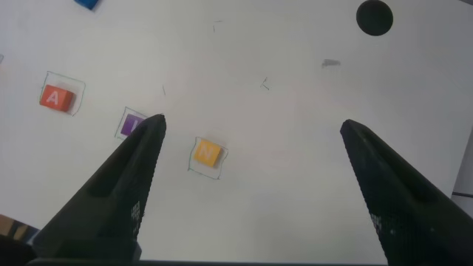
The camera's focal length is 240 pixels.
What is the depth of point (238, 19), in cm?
35.9
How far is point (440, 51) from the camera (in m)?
0.372
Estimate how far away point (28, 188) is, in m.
0.328
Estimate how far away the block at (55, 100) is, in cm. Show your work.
True size ~ 2.9 cm
Opposite edges: (53, 108), (60, 88)
Size in the image = sqrt((60 - 53)**2 + (108 - 88)**2) = 21 px
Distance = focal length * true size / size in the image = 240 * 2.9 / 21 = 33.1 cm
